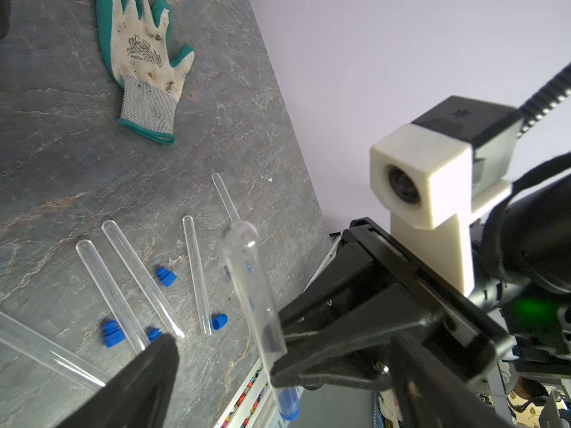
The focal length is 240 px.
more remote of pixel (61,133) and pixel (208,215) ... Pixel (208,215)
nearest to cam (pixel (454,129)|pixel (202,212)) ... Pixel (454,129)
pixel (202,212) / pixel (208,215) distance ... 1.2cm
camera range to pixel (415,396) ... 8.1cm
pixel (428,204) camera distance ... 8.7cm
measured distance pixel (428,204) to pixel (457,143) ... 2.2cm
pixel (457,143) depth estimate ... 8.6cm
